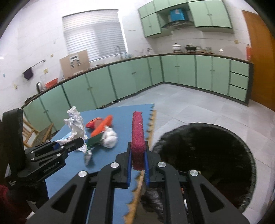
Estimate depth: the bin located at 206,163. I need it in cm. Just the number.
32.0
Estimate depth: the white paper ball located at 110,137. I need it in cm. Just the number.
34.2
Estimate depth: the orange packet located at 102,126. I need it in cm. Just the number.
38.5
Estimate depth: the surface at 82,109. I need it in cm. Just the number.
166.0
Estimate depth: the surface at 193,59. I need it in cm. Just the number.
163.7
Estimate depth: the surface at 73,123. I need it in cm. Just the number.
19.5
